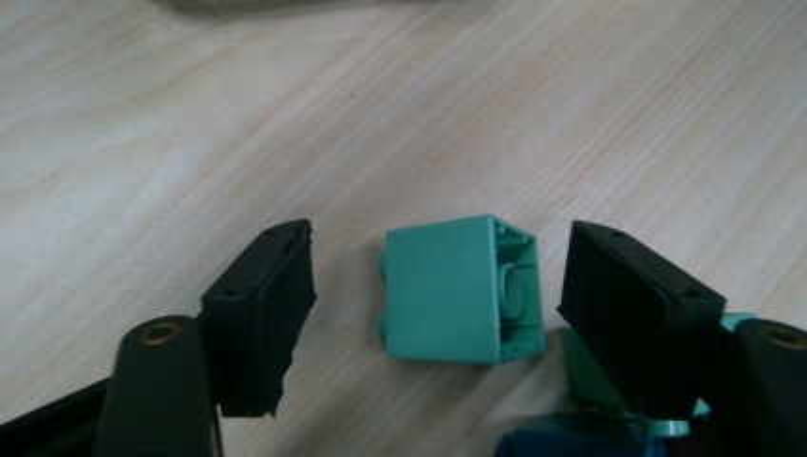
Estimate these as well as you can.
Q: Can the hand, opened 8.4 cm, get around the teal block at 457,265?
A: yes
